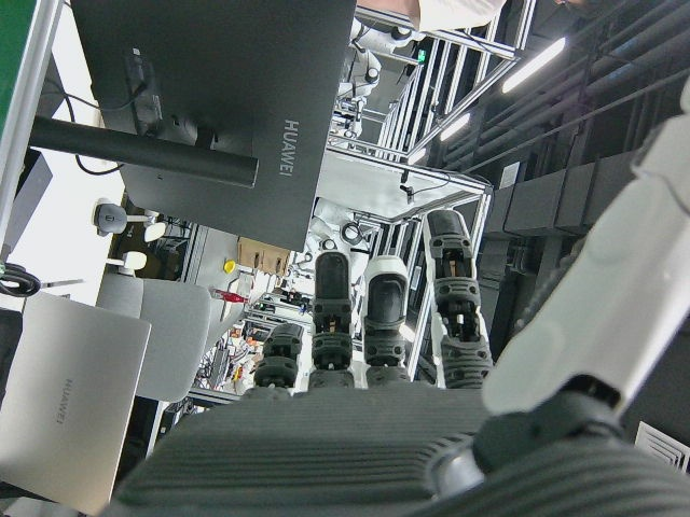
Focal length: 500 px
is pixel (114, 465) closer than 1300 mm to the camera Yes.
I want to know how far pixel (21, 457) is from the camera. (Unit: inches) 32.0 in.
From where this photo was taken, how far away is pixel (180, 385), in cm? 205.4 cm.
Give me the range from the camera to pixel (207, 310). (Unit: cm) 210.3 cm.
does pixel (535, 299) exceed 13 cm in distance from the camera No.
